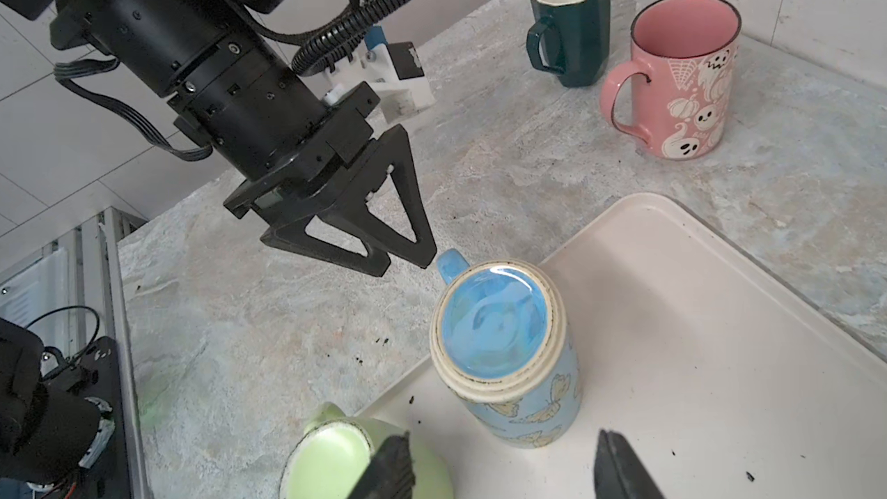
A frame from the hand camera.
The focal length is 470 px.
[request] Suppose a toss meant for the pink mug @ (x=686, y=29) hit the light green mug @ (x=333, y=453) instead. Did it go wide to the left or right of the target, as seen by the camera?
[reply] left
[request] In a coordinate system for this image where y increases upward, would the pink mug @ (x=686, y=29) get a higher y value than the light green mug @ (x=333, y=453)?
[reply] yes
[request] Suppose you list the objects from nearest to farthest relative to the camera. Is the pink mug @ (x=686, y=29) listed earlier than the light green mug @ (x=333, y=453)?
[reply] no
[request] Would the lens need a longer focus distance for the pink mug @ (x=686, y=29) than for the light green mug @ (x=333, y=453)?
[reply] yes
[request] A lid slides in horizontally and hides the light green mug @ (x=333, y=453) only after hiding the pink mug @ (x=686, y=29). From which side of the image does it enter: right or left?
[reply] right
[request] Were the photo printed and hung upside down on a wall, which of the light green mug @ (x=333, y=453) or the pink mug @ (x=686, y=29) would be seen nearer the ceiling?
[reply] the light green mug
